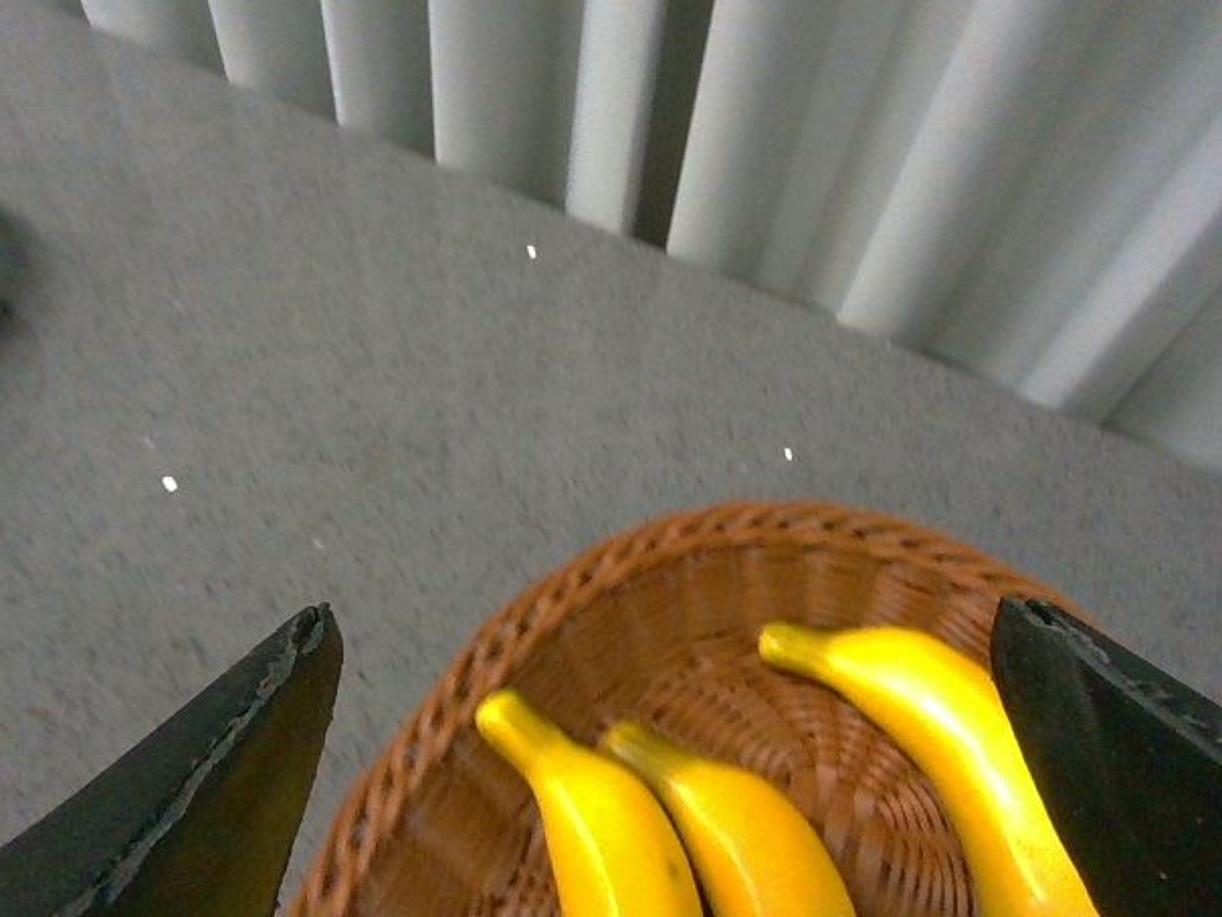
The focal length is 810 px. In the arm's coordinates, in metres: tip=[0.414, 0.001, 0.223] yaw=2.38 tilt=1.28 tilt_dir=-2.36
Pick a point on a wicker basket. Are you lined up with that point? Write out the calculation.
Wicker basket: pixel (641, 633)
Going straight down, the gripper lands: below the image
Offset right in the image ≈ 0.030 m
Offset up in the image ≈ 0.098 m
Image right, in the arm's axes = (cos(yaw), sin(yaw)) = (cos(2.38), sin(2.38)) = (-0.724, 0.690)
Image up, in the arm's axes = (-sin(yaw), cos(yaw)) = (-0.690, -0.724)
Move = offset right × image right + offset up × image up = 0.030 × (-0.724, 0.690) + 0.098 × (-0.690, -0.724) = (-0.089, -0.050) m
New position = tip + move = (0.414, 0.001) + (-0.089, -0.050) = (0.325, -0.049) m
Distance to move = √((-0.089)² + (-0.050)²) = 0.102 m
Lined up (within 0.02 m)? 0.102 ≥ 0.02, so no
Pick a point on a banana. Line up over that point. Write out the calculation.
Banana: pixel (619, 857)
Going straight down, the gripper lands: below the image
Offset right in the image ≈ 0.017 m
Offset up in the image ≈ 0.017 m
Image right, in the arm's axes = (cos(yaw), sin(yaw)) = (cos(2.38), sin(2.38)) = (-0.724, 0.690)
Image up, in the arm's axes = (-sin(yaw), cos(yaw)) = (-0.690, -0.724)
Move = offset right × image right + offset up × image up = 0.017 × (-0.724, 0.690) + 0.017 × (-0.690, -0.724) = (-0.024, -0.001) m
New position = tip + move = (0.414, 0.001) + (-0.024, -0.001) = (0.390, 0.000) m
Distance to move = √((-0.024)² + (-0.001)²) = 0.024 m
Lined up before the move (within 0.02 m)? 0.024 ≥ 0.02, so no
